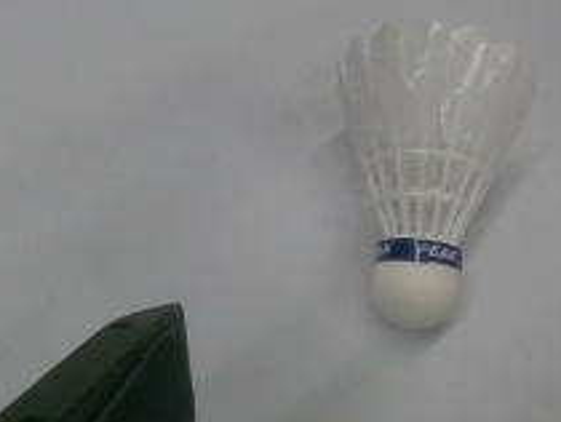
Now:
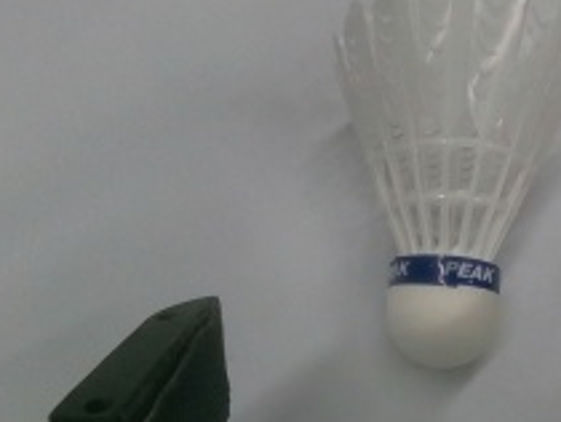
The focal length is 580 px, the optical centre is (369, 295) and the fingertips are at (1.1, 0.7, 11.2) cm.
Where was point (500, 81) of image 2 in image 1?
[465, 107]
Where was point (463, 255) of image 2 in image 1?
[434, 239]
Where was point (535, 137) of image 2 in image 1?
[492, 151]
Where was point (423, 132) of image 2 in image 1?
[405, 143]
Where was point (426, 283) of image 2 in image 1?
[404, 260]
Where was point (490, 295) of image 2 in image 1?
[454, 271]
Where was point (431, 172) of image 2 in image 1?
[410, 174]
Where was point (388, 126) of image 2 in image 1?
[378, 137]
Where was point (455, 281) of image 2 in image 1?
[427, 259]
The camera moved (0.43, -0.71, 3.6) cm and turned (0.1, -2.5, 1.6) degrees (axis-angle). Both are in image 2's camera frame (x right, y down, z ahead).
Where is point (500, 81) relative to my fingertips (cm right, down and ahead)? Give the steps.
Same point in image 1: (465, 107)
Lens distortion: small
With the camera's turn undone = (465, 107) rotated by (-0.1, 2.5, -1.6) degrees = (486, 104)
Disparity in y = 104 - 81 = 23 px
Pixels from centre = 104 - 295 = -191 px
Depth = (focal length * move down - pixels from centre * move ahead) / disparity = (580 * (-0.71) - (-191) * 3.6) / 23 = (-411.8 - (-687.6)) / 23 = 275.8 / 23 = 12.0 cm
Right of the camera = (x - centre x) * depth / focal length = (500 - 369) * 12.0 / 580 = 2.7 cm
Down from the camera = (y - centre y) * depth / focal length = (81 - 295) * 12.0 / 580 = -4.4 cm
Offset = (right, down, depth) - fingertips = (2.7, -4.4, 12.0) - (1.1, 0.7, 11.2) = (1.6, -5.1, 0.8) cm
If I closed now, would that point be between the fingertips? no
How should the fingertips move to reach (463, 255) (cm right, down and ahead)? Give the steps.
Same point in image 1: (434, 239)
Lens distortion: small
With the camera's turn undone = (434, 239) rotated by (-0.1, 2.5, -1.6) degrees = (458, 238)
Disparity in y = 238 - 255 = -17 px
Pixels from centre = 238 - 295 = -57 px
Depth = (focal length * move down - pixels from centre * move ahead) / disparity = (580 * (-0.71) - (-57) * 3.6) / (-17) = (-411.8 - (-205.2)) / (-17) = -206.6 / (-17) = 12.2 cm
Right of the camera = (x - centre x) * depth / focal length = (463 - 369) * 12.2 / 580 = 2.0 cm
Down from the camera = (y - centre y) * depth / focal length = (255 - 295) * 12.2 / 580 = -0.8 cm
Offset = (right, down, depth) - fingertips = (2.0, -0.8, 12.2) - (1.1, 0.7, 11.2) = (0.9, -1.5, 1.0) cm
If I closed now, would that point be between the fingertips? maybe
